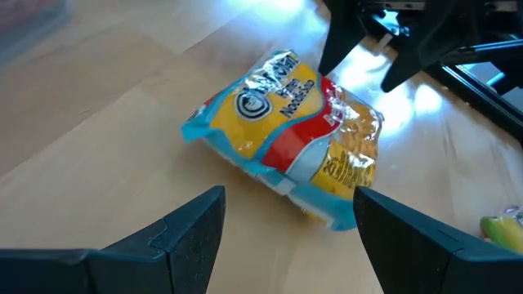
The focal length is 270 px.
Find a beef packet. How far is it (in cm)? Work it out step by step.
Location: (285, 136)
Edge pixels: (226, 88), (372, 177)
Apparent span = sqrt((372 - 226)**2 + (177 - 88)**2) = 171 px
Real span ~ 10.8 cm
Distance = focal length * real span / apparent span = 270 * 10.8 / 171 = 17.1 cm
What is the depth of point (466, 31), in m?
0.201
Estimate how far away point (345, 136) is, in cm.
17.7
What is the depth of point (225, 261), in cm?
13.9
